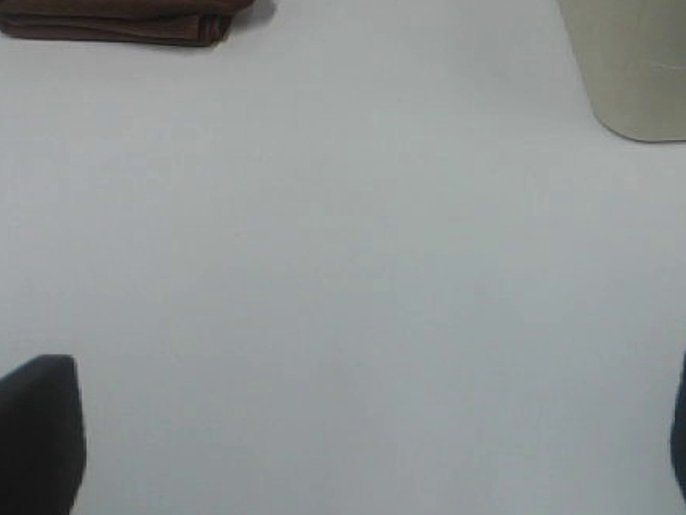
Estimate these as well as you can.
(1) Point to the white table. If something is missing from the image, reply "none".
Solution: <343, 260>
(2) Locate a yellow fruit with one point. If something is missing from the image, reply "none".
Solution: none
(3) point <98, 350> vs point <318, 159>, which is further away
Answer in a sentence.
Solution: The more distant is point <318, 159>.
